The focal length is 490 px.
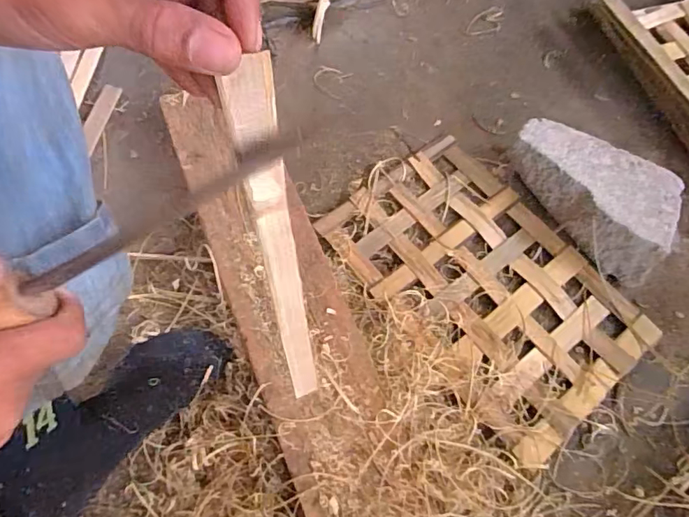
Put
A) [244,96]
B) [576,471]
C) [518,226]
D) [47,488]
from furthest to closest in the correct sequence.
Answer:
[518,226] → [576,471] → [47,488] → [244,96]

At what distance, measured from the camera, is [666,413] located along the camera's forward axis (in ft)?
1.707

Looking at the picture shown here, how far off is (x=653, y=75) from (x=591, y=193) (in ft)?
0.756

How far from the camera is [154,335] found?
0.527m

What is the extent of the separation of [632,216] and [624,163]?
0.234 feet

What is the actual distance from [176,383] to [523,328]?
1.212 ft

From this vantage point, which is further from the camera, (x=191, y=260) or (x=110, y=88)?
(x=110, y=88)

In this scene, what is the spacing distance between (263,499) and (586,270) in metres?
0.436

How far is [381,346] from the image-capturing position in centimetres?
51.9

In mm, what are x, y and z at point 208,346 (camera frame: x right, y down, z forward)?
(-140, 91, 509)

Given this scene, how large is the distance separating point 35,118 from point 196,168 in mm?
221

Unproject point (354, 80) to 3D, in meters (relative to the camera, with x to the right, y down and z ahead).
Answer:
(0.014, -0.246, 0.684)

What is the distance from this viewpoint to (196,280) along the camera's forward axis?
0.565 meters

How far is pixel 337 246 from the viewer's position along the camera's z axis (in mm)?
575

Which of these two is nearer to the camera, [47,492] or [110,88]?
[47,492]

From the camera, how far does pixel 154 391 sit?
463 mm

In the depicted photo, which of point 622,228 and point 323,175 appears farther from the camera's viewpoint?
point 323,175

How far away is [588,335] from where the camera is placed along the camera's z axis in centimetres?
55.1

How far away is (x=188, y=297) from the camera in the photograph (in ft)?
1.831

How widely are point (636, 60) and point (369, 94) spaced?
0.361m

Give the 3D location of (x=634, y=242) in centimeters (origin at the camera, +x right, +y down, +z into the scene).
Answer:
(32.0, -1.7, 54.6)

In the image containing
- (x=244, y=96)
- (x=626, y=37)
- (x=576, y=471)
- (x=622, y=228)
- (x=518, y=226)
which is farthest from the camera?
(x=626, y=37)

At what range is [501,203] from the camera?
613 mm
